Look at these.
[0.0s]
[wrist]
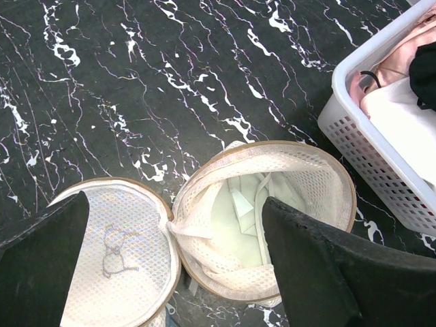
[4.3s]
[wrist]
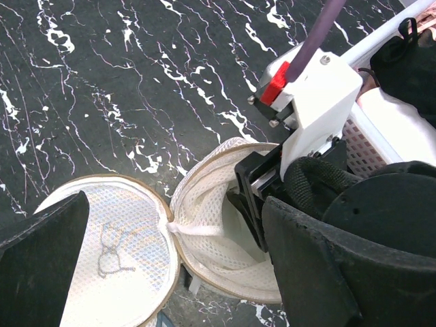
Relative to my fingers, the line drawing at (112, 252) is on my left.
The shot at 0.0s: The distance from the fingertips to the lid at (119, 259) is 19.4 cm.
